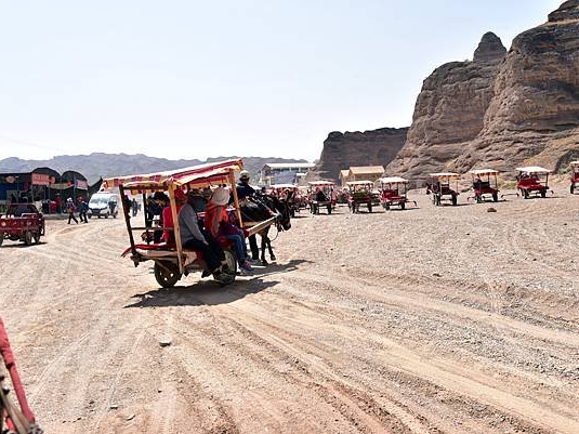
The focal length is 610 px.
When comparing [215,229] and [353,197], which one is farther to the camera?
[353,197]

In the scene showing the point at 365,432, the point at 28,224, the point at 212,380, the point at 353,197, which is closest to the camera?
the point at 365,432

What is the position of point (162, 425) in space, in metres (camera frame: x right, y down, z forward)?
(-0.96, 1.58, 4.63)

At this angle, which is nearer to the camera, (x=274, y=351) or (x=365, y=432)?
(x=365, y=432)

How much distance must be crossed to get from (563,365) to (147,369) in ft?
13.0

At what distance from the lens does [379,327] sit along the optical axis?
7.22m

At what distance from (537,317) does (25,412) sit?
6331mm

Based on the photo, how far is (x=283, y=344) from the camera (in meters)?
6.69

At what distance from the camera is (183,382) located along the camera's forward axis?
220 inches

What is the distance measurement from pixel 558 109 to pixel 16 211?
58.4 meters

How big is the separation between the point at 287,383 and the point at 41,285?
28.4 ft

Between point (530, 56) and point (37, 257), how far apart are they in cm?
6509

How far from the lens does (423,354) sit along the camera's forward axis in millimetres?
6101

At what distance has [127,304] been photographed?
31.7 ft

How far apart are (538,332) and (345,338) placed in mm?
2153

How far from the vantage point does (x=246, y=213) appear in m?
14.3

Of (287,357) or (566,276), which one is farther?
(566,276)

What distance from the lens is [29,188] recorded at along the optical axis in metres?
46.3

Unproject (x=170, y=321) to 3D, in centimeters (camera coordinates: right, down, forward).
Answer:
(-158, 140, 813)

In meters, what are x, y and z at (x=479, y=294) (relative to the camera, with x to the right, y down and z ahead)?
(2.75, 1.13, 8.80)

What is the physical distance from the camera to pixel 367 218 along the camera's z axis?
28.4 meters

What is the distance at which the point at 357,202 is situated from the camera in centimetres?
3591

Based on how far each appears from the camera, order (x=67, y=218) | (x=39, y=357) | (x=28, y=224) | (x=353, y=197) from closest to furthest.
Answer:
(x=39, y=357) → (x=28, y=224) → (x=353, y=197) → (x=67, y=218)
